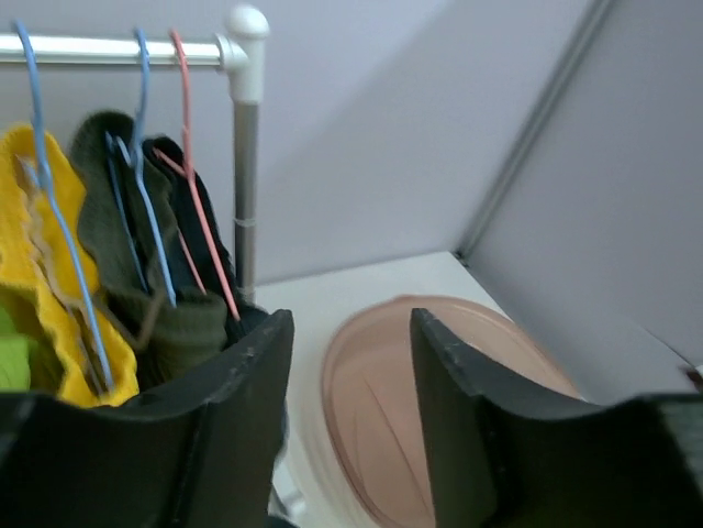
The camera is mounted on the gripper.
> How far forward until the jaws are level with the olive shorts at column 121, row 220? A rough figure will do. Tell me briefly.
About 22 cm.
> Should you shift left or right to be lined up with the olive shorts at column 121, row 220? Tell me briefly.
Should be left.
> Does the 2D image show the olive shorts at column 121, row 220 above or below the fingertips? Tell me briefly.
The olive shorts at column 121, row 220 appears above the fingertips in the 2D image.
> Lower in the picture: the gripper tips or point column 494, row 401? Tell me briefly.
In the picture, point column 494, row 401 appears lower than the gripper tips.
